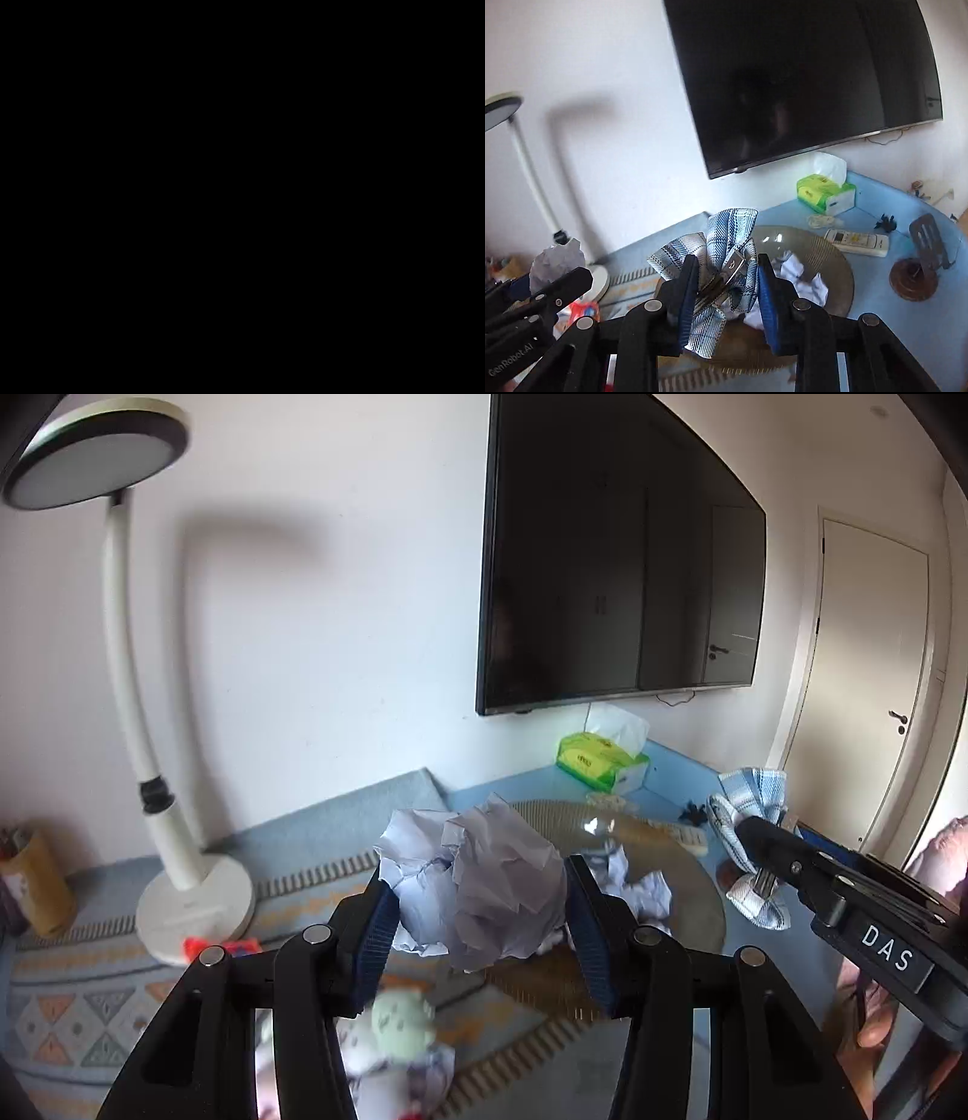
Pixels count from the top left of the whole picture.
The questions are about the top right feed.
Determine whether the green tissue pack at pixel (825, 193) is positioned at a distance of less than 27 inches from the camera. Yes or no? Yes
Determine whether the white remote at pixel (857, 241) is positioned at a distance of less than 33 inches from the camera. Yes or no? Yes
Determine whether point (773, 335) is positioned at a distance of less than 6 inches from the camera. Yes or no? Yes
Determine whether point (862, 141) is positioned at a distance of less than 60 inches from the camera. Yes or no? Yes
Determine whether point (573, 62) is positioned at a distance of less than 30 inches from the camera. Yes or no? Yes
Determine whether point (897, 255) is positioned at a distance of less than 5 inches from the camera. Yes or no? No
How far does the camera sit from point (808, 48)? Approx. 15.6 inches
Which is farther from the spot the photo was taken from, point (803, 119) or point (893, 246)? Point (803, 119)
